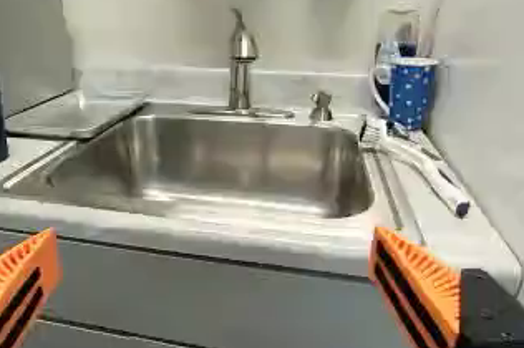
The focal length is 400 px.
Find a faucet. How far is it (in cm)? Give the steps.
Pixel: (241, 77)
Endpoints: (241, 113), (244, 24)
Apparent size = sqrt((244 - 241)**2 + (113 - 24)**2) = 89 px
Actual size ~ 21.1 cm
Depth = focal length * actual size / apparent size = 400 * 21.1 / 89 = 94.8 cm
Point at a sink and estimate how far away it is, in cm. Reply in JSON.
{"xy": [246, 171], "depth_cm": 95.5}
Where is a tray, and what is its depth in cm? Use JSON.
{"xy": [73, 115], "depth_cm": 91.3}
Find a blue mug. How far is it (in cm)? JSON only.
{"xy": [413, 93], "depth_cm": 80.0}
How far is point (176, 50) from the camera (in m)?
1.071
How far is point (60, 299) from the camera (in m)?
0.603
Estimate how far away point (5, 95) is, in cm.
86.4
